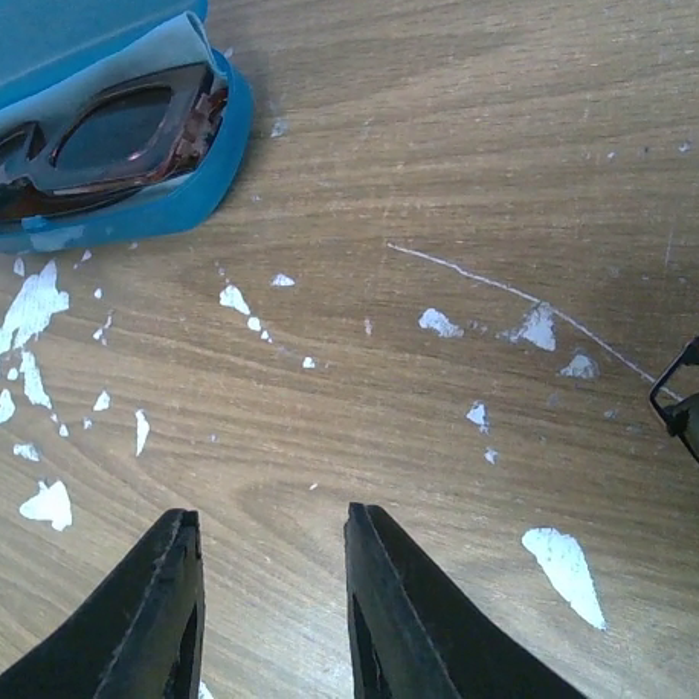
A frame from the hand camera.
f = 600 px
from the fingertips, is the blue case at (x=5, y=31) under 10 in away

yes

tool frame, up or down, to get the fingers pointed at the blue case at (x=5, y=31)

up

